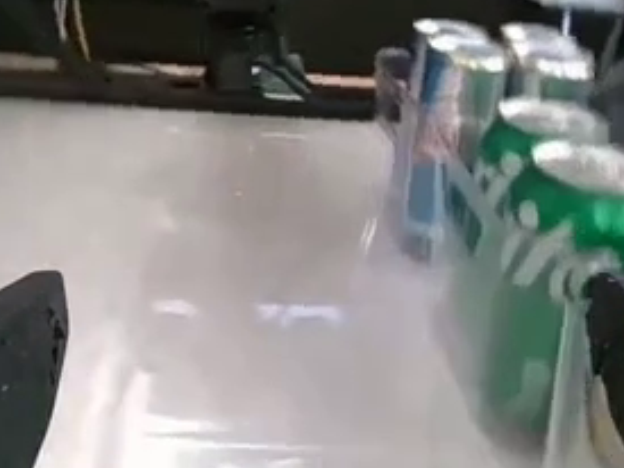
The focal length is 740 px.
> In this picture, how far from the camera is point (491, 360)?
0.354 metres.
> I'd like the distance from the camera to point (135, 96).
0.769 metres.
> Checking: how far is point (21, 385) from my camera right now?
0.090 metres.
> From the camera, how far is point (566, 5)?
2.837 metres.
> Depth reading at point (277, 98)?
0.776 metres.
> What's the distance to point (486, 241) from the camera position?
0.348 metres.
> Give me the range from the camera to point (26, 416).
0.092 metres.
